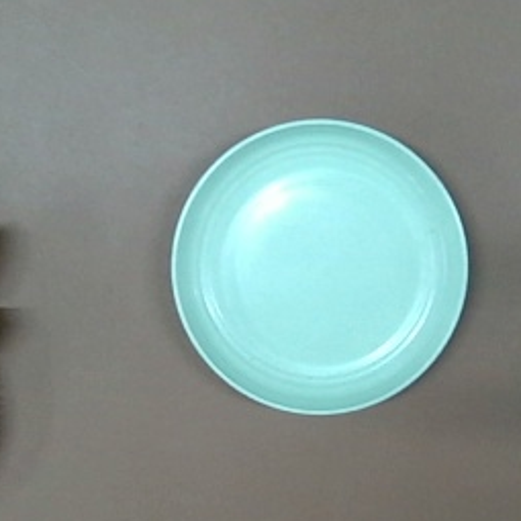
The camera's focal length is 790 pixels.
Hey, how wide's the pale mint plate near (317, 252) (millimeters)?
200 mm

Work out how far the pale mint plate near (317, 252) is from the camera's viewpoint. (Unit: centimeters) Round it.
55 cm

